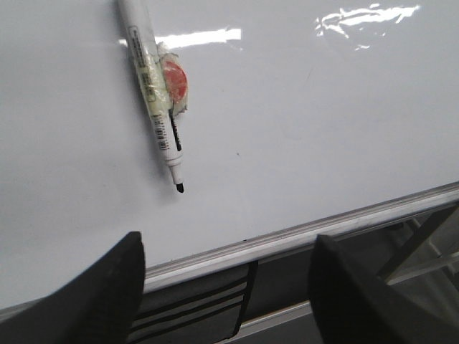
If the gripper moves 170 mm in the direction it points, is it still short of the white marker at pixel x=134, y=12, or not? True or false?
false

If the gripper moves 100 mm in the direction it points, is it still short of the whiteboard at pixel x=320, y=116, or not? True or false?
true

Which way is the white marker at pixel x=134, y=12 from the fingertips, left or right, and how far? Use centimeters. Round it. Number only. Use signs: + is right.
-5

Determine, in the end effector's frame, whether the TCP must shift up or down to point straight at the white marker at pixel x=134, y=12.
up

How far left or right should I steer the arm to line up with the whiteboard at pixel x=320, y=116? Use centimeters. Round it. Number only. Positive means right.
8

